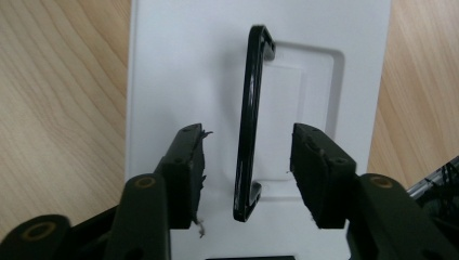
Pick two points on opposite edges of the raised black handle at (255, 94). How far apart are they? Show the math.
Actual span ≈ 10.1 cm
Endpoints: (243, 221), (263, 25)
Apparent span = sqrt((263 - 243)^2 + (221 - 25)^2) = 197 px
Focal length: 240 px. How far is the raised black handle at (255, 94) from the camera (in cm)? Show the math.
Depth = focal length * actual span / apparent span = 240 * 10.1 / 197 = 12.3 cm
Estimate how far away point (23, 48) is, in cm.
15.4
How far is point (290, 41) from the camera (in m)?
0.157
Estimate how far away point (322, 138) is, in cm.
8.9
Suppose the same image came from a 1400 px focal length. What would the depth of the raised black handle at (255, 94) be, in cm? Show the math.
Depth = focal length * actual span / apparent span = 1400 * 10.1 / 197 = 71.8 cm
